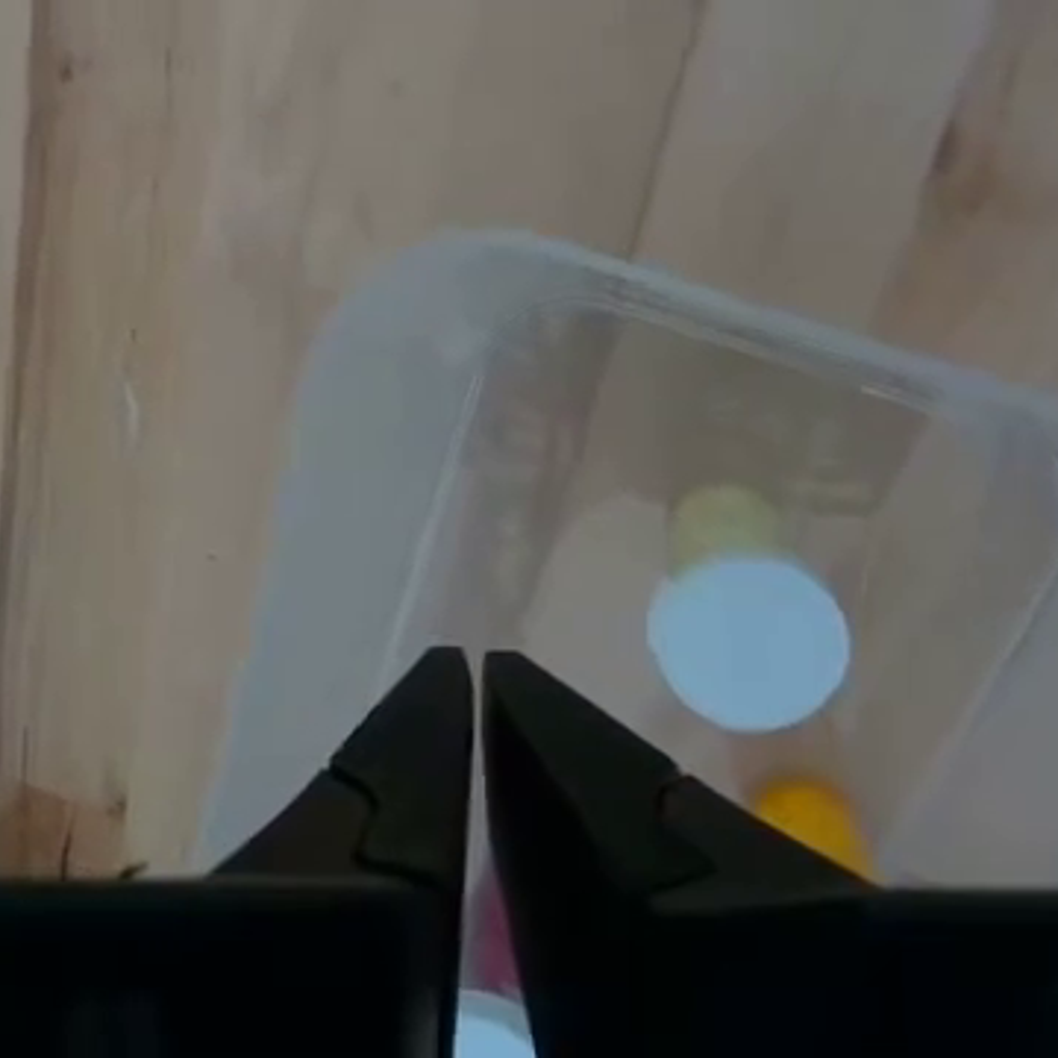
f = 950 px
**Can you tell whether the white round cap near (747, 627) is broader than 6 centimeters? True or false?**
False.

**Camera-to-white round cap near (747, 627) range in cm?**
About 14.0 centimeters.

